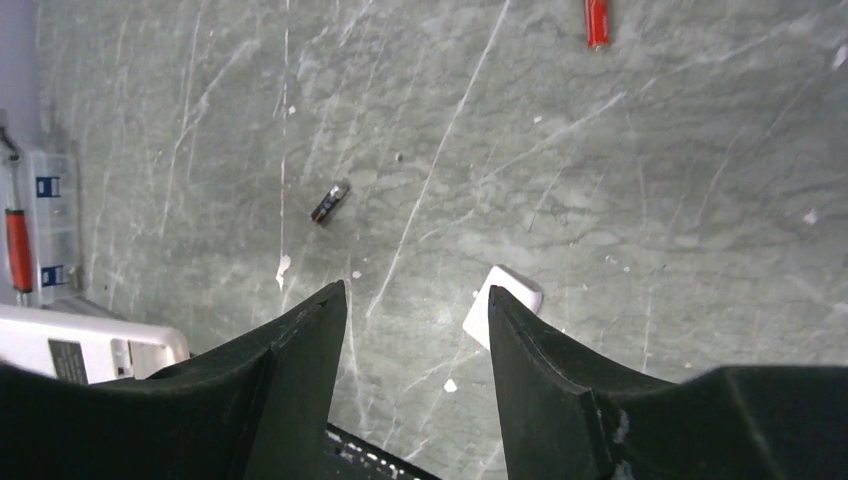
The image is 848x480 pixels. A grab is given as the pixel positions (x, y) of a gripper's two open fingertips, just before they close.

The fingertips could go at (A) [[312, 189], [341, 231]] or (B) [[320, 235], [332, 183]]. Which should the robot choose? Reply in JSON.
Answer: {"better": "A", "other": "slips"}

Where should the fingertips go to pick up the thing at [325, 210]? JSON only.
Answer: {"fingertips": [[321, 188], [342, 218]]}

